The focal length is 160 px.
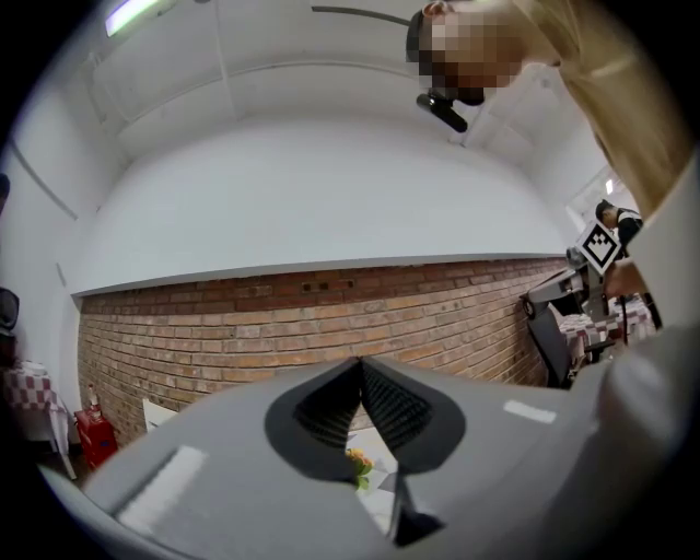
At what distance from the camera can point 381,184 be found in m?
0.822

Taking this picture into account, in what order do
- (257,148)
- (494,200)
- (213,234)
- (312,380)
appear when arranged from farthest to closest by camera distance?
(494,200), (257,148), (213,234), (312,380)

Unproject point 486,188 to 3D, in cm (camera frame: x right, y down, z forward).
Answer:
(110.9, -74.6, 104.9)

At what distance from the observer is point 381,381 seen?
88 mm

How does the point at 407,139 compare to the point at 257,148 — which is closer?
the point at 257,148

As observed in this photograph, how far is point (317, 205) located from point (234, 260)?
1.416 feet

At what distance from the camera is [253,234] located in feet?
2.029

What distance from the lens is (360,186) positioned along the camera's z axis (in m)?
0.793

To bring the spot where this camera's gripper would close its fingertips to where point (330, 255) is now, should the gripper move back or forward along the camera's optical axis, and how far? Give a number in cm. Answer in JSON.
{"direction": "forward", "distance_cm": 51.6}

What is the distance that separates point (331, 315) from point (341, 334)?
8.8cm

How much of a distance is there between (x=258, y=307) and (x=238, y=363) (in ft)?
0.826

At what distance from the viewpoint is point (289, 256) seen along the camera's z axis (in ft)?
1.977

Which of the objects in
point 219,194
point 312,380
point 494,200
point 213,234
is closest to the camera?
point 312,380

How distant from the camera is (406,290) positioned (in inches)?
30.35

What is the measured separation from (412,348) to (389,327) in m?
0.141

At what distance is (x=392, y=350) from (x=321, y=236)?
562 millimetres

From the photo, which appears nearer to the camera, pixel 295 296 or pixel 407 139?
pixel 295 296

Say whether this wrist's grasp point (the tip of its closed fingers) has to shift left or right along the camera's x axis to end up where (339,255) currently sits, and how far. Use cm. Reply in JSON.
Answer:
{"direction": "left", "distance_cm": 6.1}

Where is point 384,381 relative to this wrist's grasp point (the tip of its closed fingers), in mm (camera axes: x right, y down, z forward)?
(10, 6, -25)

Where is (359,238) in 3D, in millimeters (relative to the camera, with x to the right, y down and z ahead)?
(25, -161, 670)

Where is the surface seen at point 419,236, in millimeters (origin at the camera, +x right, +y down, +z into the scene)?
(307, -191, 722)

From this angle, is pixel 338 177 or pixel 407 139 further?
pixel 407 139

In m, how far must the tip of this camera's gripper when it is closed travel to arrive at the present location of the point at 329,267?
0.574

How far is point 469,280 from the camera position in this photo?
33.41 inches

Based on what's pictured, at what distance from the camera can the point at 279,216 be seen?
66.6cm

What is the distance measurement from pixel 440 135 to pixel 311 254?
193.8 centimetres

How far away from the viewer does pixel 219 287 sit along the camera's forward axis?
2.143ft
